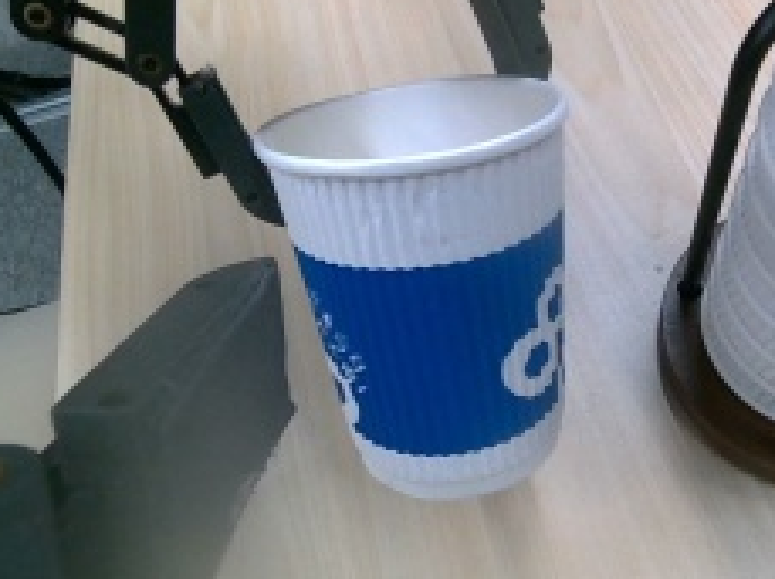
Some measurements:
Input: Determine the physical width of the cup at 417,167. A rough figure will do. Answer in a sentence.
Output: Edge to edge, the cup at 417,167 spans 2 inches.
Input: Camera distance of the cup at 417,167? A rough figure will do. Answer in a sentence.
Output: The picture puts the cup at 417,167 at a depth of 5 inches.
Input: What's the end-to-end length of the cup at 417,167? A rough figure will do. Answer in a sentence.
Output: The true length of the cup at 417,167, not its pixel size, is 4 inches.
